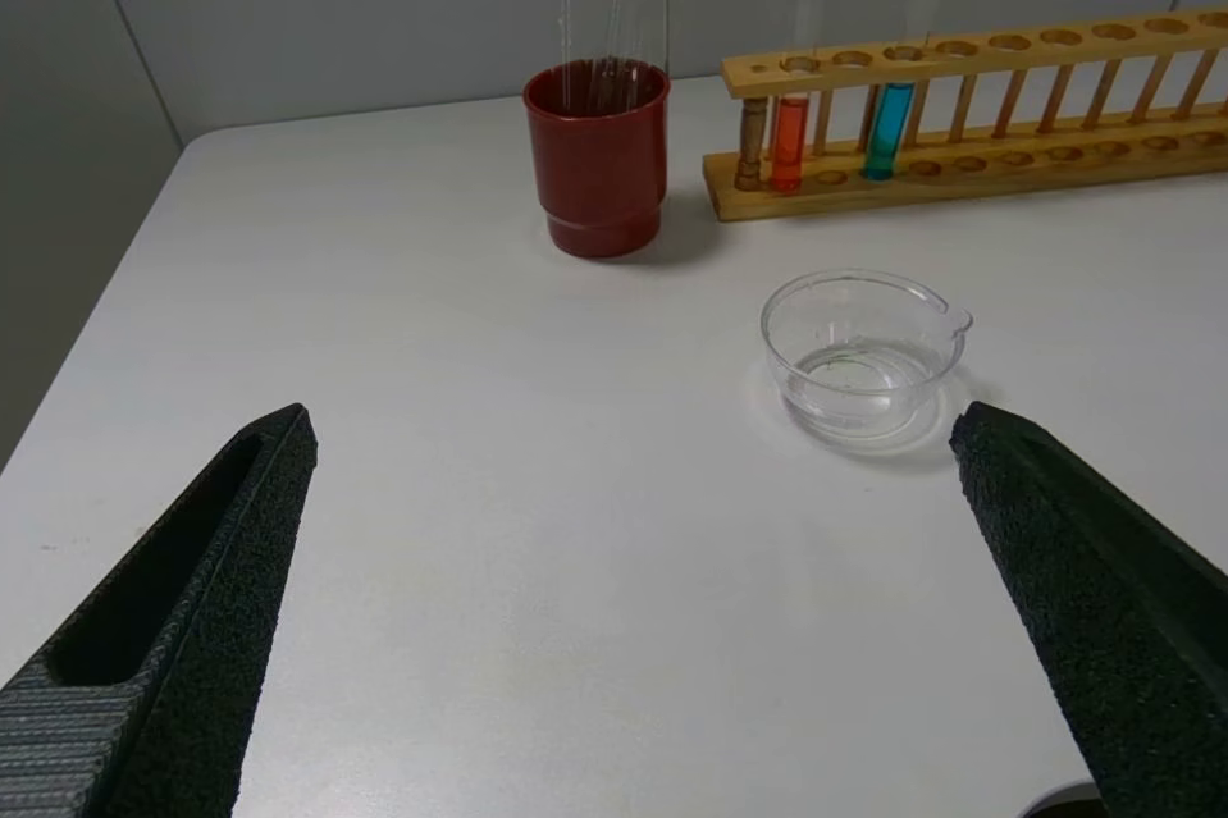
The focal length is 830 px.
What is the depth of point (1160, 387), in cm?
37.6
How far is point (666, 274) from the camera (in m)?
0.473
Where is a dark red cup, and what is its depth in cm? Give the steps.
Position in the image: (601, 151)
Edges: (534, 158), (666, 161)
Size in the image = √((666 - 534)² + (161 - 158)²) = 132 px
Physical size ≈ 7.4 cm
Distance from the camera = focal length × physical size / size in the image = 830 × 7.4 / 132 = 46.5 cm
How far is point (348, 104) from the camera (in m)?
0.669
